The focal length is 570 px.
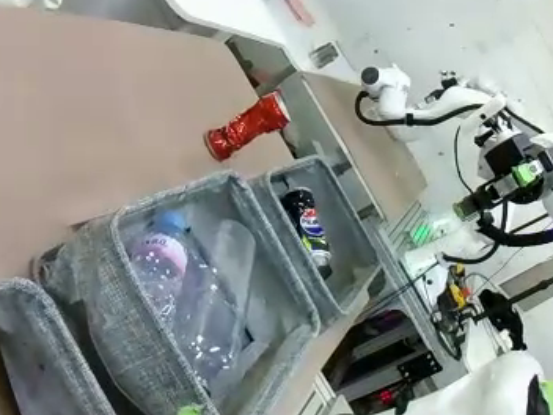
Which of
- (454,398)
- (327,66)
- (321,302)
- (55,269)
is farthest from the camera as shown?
(327,66)

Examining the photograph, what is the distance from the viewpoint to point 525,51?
281.9 centimetres

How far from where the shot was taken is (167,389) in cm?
42.6

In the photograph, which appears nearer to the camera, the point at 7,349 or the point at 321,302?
the point at 7,349

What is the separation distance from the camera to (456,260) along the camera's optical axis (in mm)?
2068

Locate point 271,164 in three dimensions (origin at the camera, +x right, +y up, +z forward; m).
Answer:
(-0.010, 0.077, 1.014)

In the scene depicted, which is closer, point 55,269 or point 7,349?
point 7,349

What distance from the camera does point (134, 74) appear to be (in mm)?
773

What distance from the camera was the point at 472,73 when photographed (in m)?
2.995

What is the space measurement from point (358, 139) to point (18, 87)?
5.414 feet

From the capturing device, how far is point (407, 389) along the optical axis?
215.7 centimetres

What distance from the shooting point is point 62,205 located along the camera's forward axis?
531 mm

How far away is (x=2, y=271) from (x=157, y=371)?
0.155 m

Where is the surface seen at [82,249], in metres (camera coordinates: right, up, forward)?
(-0.156, -0.032, 0.439)

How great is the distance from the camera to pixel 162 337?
420 millimetres

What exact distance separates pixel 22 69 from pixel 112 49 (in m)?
0.200

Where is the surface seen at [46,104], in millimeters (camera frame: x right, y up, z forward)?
(-251, 116, 586)

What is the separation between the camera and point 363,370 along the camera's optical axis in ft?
7.829

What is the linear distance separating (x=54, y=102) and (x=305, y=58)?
1.550 m

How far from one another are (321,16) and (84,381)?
8.833ft

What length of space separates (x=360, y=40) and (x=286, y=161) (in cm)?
229.5

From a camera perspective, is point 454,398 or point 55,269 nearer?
point 55,269

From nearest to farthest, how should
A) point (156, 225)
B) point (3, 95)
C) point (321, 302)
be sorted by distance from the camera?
point (3, 95) < point (156, 225) < point (321, 302)
